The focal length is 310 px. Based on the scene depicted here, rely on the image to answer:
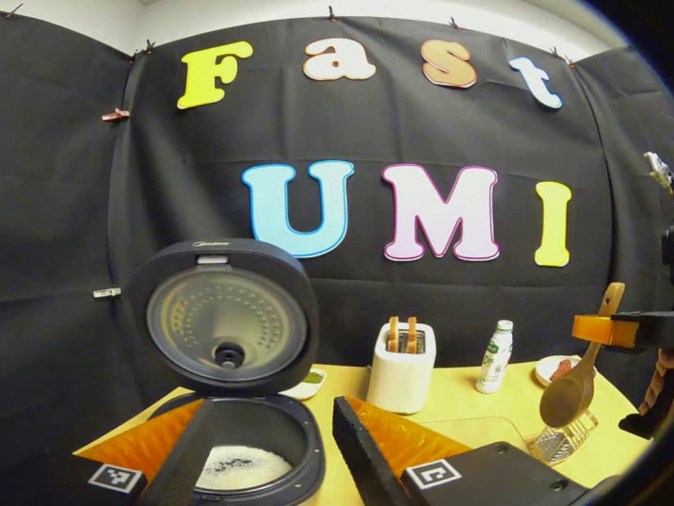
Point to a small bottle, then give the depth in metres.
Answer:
(495, 357), 0.591 metres

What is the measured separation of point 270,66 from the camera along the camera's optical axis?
83.3 cm

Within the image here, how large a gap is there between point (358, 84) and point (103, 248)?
105.6 cm

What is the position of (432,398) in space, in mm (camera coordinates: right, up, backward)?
(247, -380, -618)

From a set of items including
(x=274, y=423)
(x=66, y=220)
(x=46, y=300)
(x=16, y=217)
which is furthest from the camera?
(x=66, y=220)

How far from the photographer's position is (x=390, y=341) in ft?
1.96

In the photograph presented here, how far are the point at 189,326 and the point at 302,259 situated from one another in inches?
21.55

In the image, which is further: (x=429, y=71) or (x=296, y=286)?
(x=429, y=71)

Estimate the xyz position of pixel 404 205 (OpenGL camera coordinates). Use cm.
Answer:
(19.8, 15.2, -84.8)

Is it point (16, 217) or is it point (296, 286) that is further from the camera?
point (16, 217)

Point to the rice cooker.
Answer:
(270, 494)

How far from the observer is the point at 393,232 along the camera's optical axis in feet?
2.81

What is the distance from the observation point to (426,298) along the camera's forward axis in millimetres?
858

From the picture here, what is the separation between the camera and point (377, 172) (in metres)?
0.85

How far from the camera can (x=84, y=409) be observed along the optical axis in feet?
1.96

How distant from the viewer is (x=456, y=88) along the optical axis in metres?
0.78

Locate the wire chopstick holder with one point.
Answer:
(562,439)

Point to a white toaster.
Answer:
(402, 369)

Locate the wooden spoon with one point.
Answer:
(569, 395)

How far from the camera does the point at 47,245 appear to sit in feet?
1.85

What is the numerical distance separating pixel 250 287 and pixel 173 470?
0.27 m

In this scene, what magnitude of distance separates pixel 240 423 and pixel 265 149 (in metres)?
0.82
